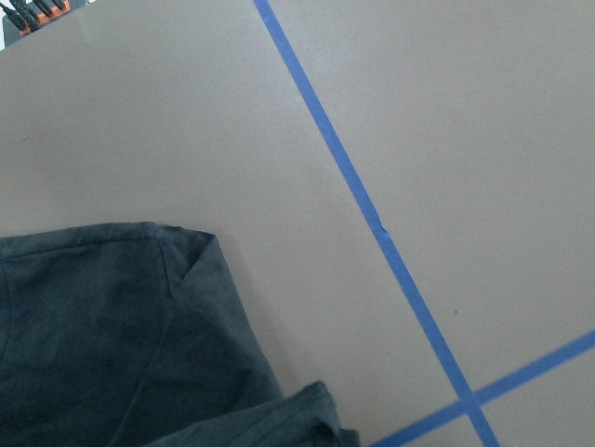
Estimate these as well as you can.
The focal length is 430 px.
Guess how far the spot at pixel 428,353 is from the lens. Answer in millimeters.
~301 mm
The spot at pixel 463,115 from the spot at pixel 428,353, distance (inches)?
~6.9 in
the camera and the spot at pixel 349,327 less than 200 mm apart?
no
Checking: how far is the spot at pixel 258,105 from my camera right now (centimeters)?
~33.4 cm
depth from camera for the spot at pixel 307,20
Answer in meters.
~0.340 m
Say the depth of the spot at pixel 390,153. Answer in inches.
~12.6 in
